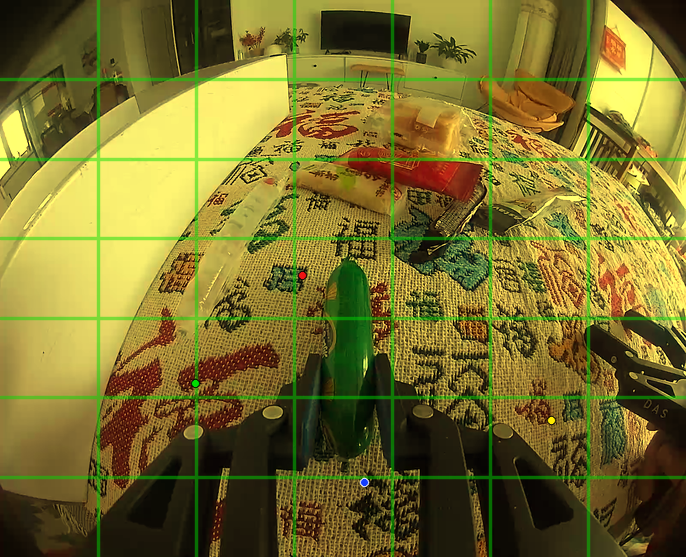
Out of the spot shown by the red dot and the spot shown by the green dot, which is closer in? Depth-wise, of the spot shown by the red dot and the spot shown by the green dot, the nearer is the spot shown by the green dot.
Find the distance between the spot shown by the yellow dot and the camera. Seen from the camera, the spot shown by the yellow dot lies at a depth of 10.7 centimeters.
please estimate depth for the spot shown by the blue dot The depth of the spot shown by the blue dot is 9.7 centimeters.
